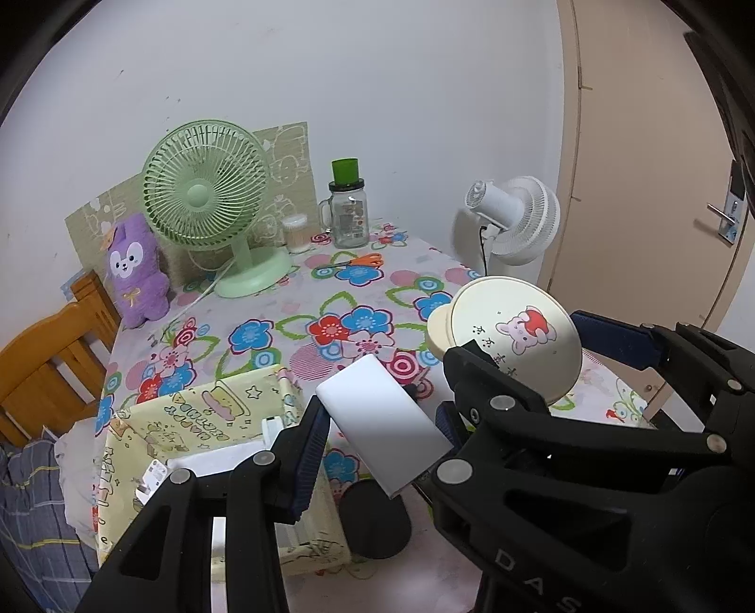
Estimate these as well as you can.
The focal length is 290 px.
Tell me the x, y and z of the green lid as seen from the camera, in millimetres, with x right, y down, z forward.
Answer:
(-68, -310, 495)
